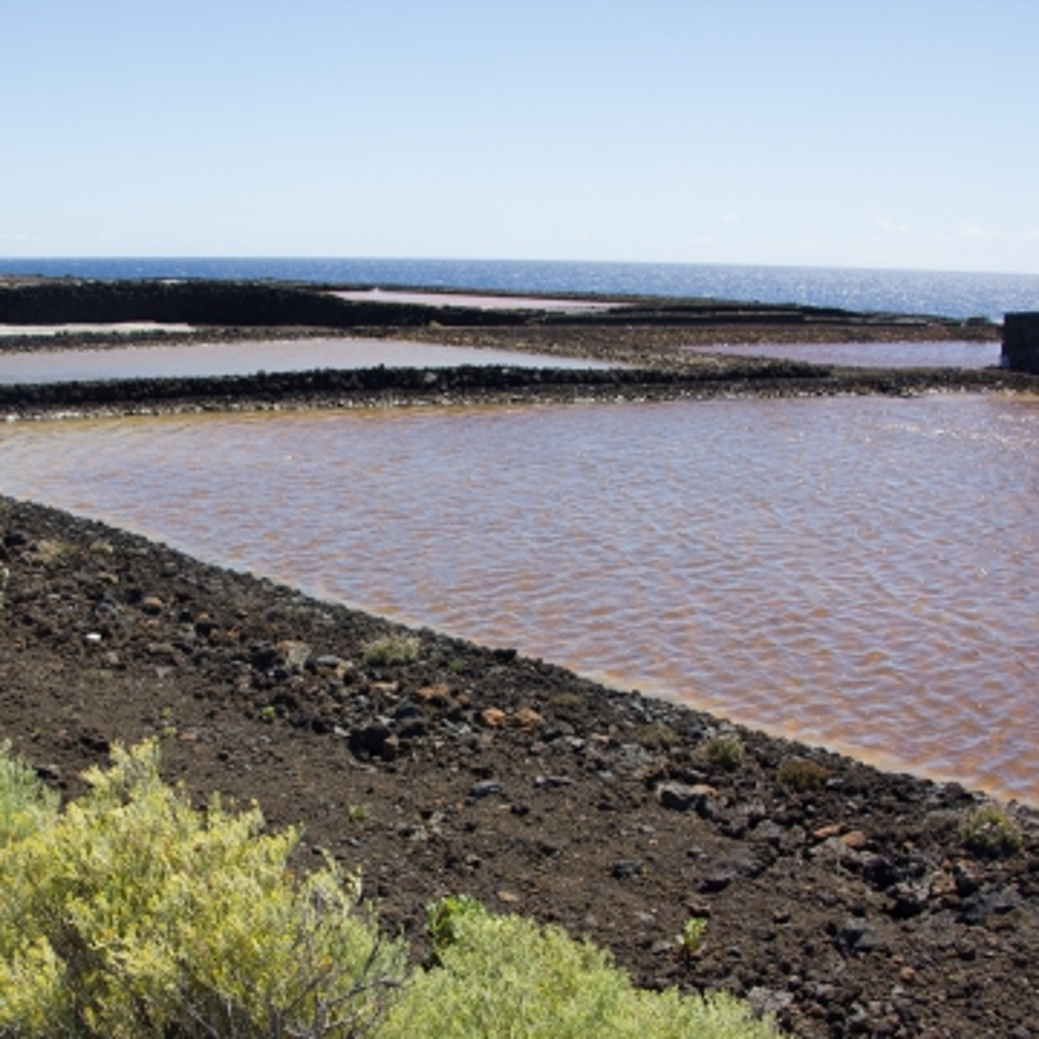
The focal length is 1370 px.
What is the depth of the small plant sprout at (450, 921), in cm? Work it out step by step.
Endpoints: (477, 900), (429, 954)
Actual size ~ 26.0 cm
Size in pixels = sqrt((477 - 429)**2 + (954 - 900)**2) = 72 px
Distance from the camera = focal length * actual size / size in pixels = 1370 * 26.0 / 72 = 494.7 cm
